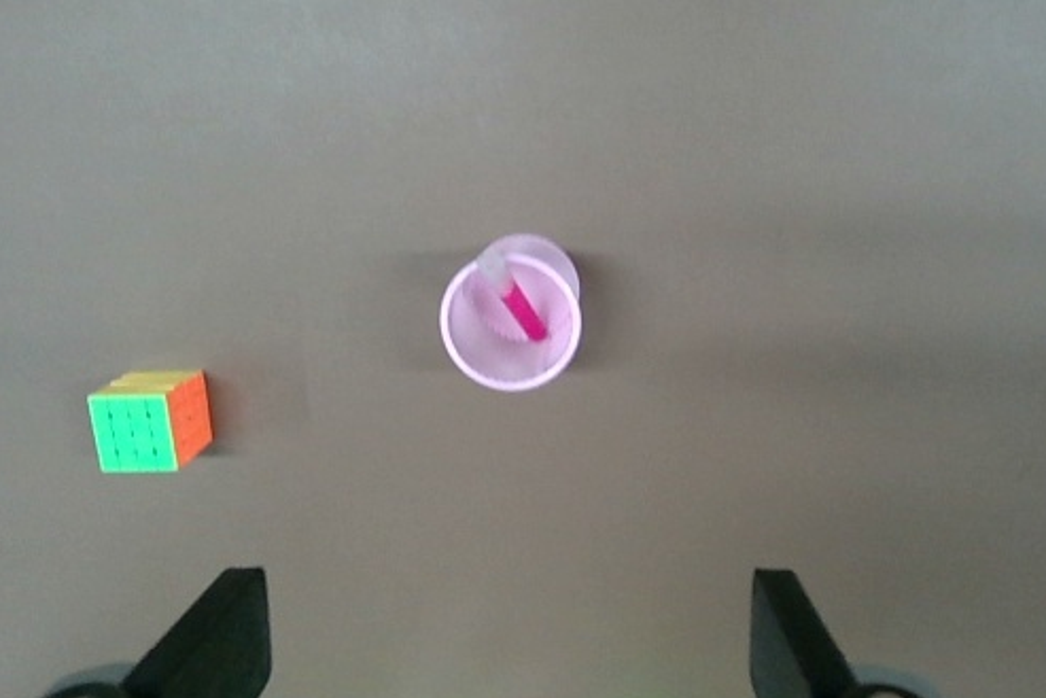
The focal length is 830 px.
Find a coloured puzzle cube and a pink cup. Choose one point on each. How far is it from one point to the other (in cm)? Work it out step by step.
Coloured puzzle cube: pixel (153, 416), depth ≈ 59.7 cm
Pink cup: pixel (486, 342), depth ≈ 58.8 cm
Gap across the image ≈ 25.0 cm
Depth gap = 59.7 - 58.8 = 0.9 cm
Total distance = sqrt(gap across the image^2 + depth gap^2) = sqrt(25.0^2 + 0.9^2) = 25.0 cm
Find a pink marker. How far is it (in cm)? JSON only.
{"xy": [493, 264], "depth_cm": 51.3}
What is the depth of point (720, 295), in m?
0.61
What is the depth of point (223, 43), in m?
0.59
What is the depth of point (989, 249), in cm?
59.6
